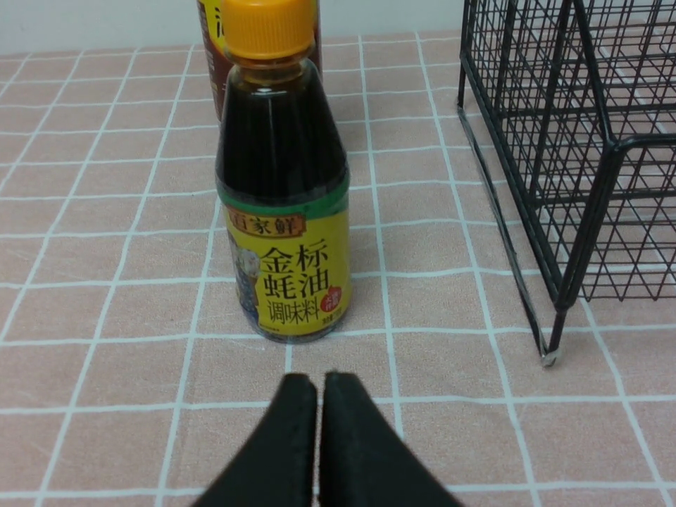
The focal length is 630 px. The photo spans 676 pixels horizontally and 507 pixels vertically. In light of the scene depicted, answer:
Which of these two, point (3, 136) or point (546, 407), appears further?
point (3, 136)

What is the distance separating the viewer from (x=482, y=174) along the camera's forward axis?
0.413m

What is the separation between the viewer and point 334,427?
9.4 centimetres

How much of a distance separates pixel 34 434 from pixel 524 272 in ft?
0.820

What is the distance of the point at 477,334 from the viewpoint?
312 millimetres

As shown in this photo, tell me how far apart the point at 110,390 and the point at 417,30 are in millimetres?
424

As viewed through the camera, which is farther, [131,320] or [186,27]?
[186,27]

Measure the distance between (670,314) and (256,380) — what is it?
0.670 feet

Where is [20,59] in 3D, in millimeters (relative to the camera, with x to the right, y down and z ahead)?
(-279, -170, 550)

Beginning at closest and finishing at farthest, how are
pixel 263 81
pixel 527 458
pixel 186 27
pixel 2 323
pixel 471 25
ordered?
pixel 263 81 < pixel 527 458 < pixel 2 323 < pixel 471 25 < pixel 186 27

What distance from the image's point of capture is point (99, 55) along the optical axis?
0.552m

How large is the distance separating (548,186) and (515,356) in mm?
110

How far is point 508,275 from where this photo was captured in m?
0.344

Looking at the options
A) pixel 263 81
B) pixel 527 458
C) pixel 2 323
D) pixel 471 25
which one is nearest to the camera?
pixel 263 81

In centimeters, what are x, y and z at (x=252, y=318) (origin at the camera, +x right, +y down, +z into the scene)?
(-4.1, 3.1, 30.4)

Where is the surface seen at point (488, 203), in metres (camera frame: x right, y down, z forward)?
(0.091, -0.030, 0.391)

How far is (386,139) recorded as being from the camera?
44.8 cm

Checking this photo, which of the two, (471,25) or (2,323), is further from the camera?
(471,25)

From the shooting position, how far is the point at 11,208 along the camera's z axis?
38.9cm

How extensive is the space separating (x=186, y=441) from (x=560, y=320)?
0.556ft

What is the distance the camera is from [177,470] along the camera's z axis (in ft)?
0.837

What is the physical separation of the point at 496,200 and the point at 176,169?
20.8 cm

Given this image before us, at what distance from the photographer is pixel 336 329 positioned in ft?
1.029
